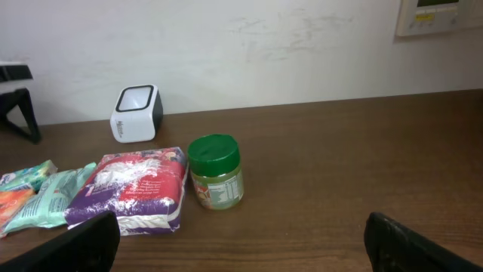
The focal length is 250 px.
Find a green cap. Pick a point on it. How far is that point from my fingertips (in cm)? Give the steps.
Where the fingertips would meet: at (238, 225), depth ~ 9.5 cm
Green cap: at (213, 152), depth ~ 30.4 cm
Forward = object depth - fingertip depth = 30.4 - 9.5 = 20.9 cm
Right of the fingertips ~ -3.1 cm
Down from the fingertips ~ -1.4 cm
Total distance = sqrt(forward**2 + right**2 + down**2) = sqrt(20.9**2 + (-3.1)**2 + (-1.4)**2) = 21.2 cm
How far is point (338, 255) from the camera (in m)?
0.26
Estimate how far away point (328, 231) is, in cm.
28.8
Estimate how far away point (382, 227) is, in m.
0.08
